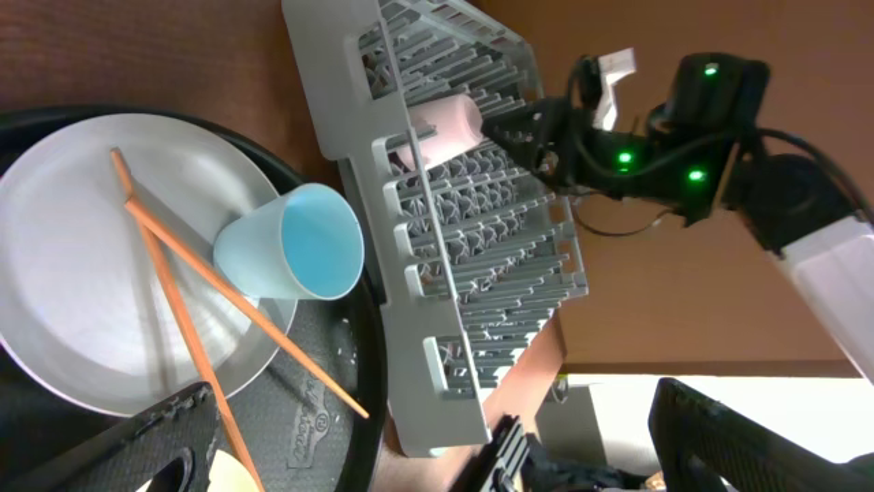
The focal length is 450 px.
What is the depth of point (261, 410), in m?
0.327
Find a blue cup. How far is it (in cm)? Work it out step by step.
Position in the image: (302, 245)
Endpoints: (234, 285), (359, 222)
Apparent span = sqrt((359 - 234)**2 + (285 - 222)**2) = 140 px
Real span ~ 9.5 cm
Distance = focal length * real span / apparent span = 450 * 9.5 / 140 = 30.5 cm
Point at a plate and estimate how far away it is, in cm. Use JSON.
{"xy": [89, 332], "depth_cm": 24.5}
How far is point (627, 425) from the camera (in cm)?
259.6
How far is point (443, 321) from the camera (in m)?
0.409
